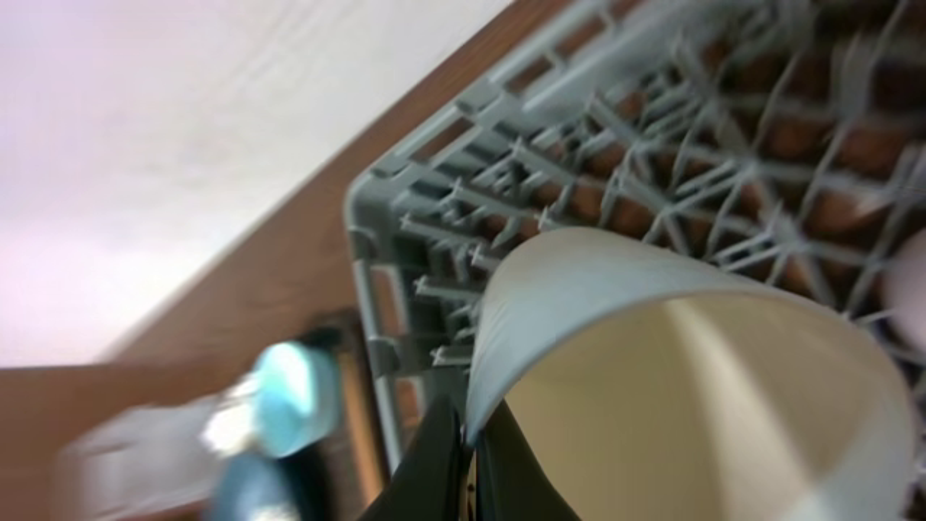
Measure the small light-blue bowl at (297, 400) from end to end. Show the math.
True size ≈ 11.2 cm
Edges: (298, 343), (298, 450)
Apparent size = 450 − 343 = 107 px
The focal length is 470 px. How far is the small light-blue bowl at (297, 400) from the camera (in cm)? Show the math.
Depth = focal length × true size ÷ apparent size = 470 × 11.2 ÷ 107 = 49.2 cm
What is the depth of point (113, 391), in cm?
102.2
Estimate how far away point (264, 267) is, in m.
0.67
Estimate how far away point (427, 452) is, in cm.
7.0
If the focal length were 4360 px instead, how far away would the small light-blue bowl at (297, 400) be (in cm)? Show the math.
Depth = focal length × true size ÷ apparent size = 4360 × 11.2 ÷ 107 = 456.4 cm
